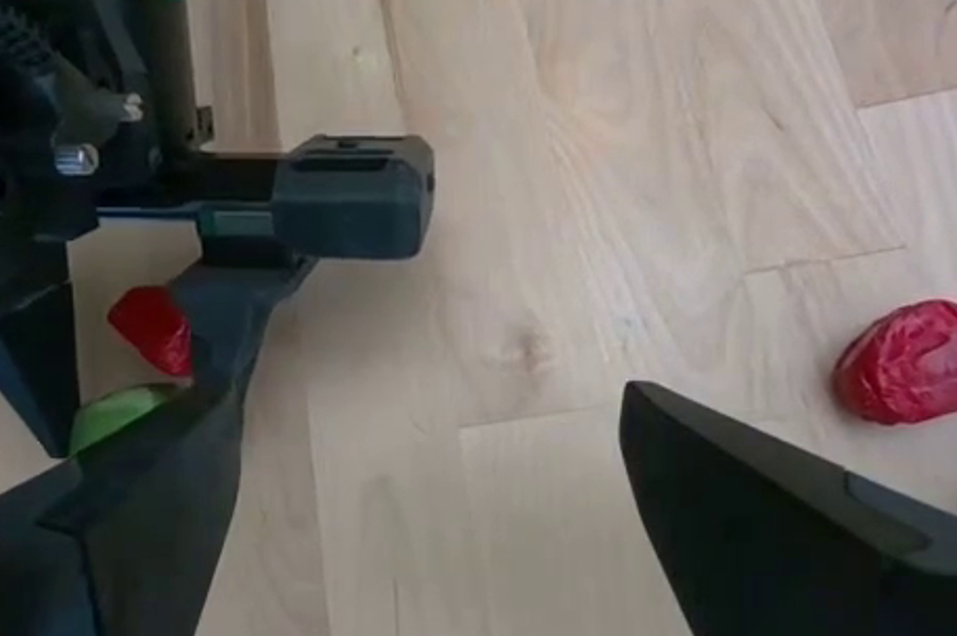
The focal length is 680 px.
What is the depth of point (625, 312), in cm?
20.8
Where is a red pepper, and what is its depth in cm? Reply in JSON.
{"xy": [926, 365], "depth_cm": 17.1}
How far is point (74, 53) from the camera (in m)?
0.144
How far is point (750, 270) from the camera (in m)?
0.205
